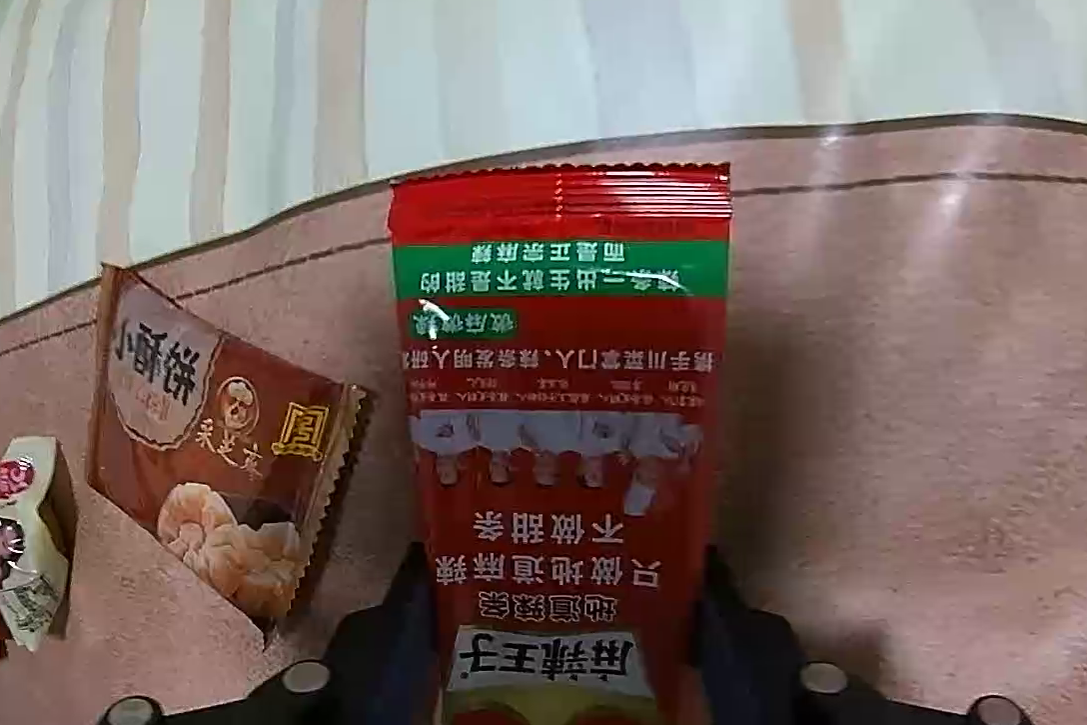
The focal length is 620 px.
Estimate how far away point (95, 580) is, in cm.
14.1
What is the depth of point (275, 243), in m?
0.120
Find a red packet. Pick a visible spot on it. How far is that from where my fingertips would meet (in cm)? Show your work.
Where the fingertips would meet: pixel (566, 566), depth ≈ 12.9 cm
Red packet: pixel (557, 301), depth ≈ 8.8 cm
Ahead = object depth - fingertip depth = 8.8 - 12.9 = -4.1 cm
Right of the fingertips ≈ -0.2 cm
Down from the fingertips ≈ -5.0 cm
Total distance = √(ahead² + right² + down²) = √((-4.1)² + (-0.2)² + (-5.0)²) = 6.5 cm
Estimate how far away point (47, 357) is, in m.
0.131
